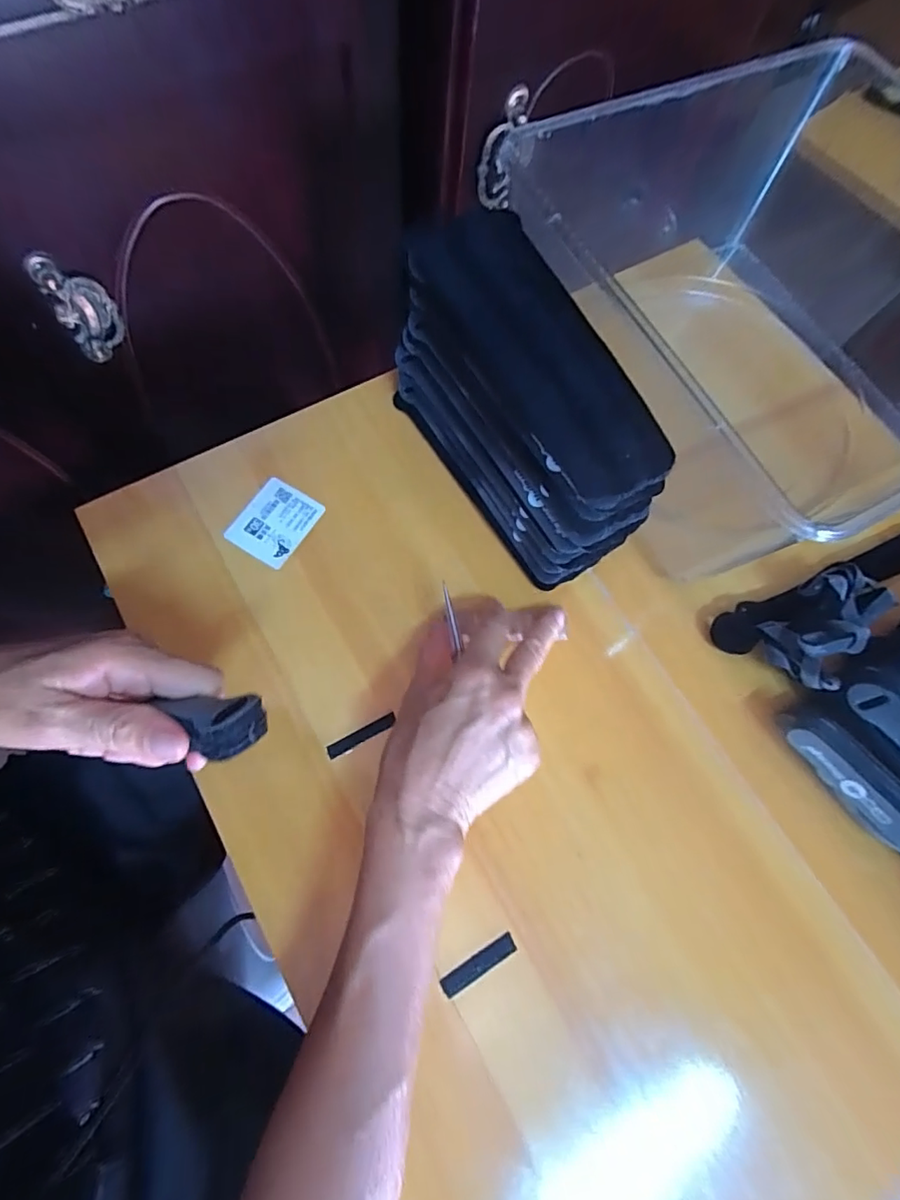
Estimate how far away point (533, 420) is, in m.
0.315
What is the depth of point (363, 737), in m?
0.338
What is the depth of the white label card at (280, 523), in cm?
38.9
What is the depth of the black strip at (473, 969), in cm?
30.4
